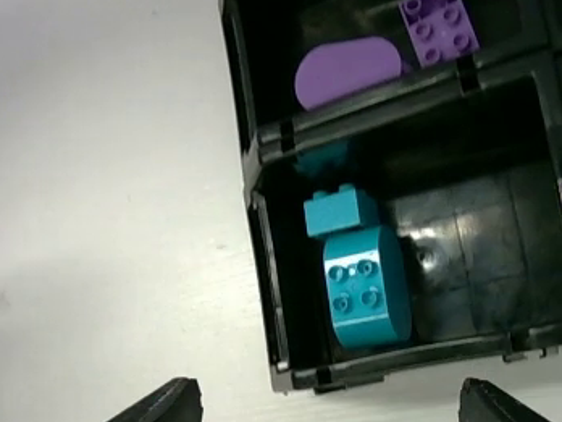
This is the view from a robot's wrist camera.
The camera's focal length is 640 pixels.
**Question:** From the camera's view, can you rule out the purple oval brick at (338, 70) being to the left of the purple lego at (435, 13)?
**Answer:** no

**Question:** If the purple lego at (435, 13) were moved to the other side of the purple oval brick at (338, 70), which way would it travel in the picture, right or left?
**Answer:** left

